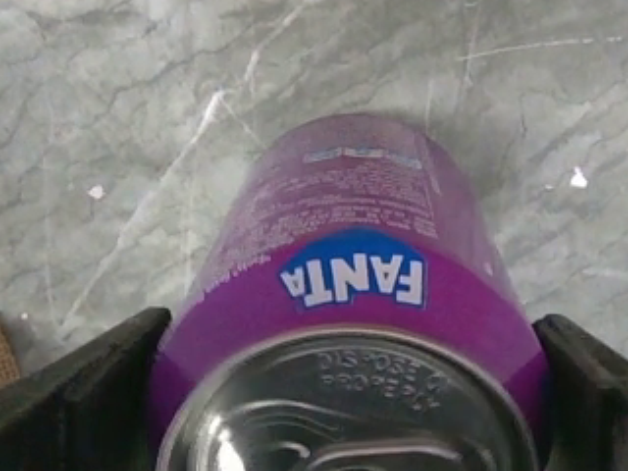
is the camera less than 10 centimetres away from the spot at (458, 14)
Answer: No
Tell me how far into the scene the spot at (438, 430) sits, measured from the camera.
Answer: 10.6 centimetres
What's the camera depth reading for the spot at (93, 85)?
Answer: 21.1 centimetres
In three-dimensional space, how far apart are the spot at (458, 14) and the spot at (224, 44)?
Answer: 6.1 centimetres
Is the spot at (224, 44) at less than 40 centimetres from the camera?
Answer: Yes
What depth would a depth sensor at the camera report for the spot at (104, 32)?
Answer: 20.6 centimetres
